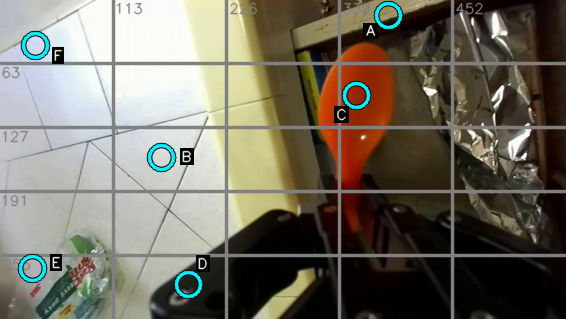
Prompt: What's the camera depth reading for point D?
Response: roughly 3.4 inches

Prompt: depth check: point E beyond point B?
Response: yep

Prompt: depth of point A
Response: roughly 11.2 inches

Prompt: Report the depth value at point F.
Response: roughly 12.3 inches

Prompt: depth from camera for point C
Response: roughly 5.8 inches

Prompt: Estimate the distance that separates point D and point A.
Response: roughly 11.0 inches

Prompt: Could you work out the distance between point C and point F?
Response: roughly 13.0 inches

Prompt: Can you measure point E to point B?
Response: roughly 12.6 inches

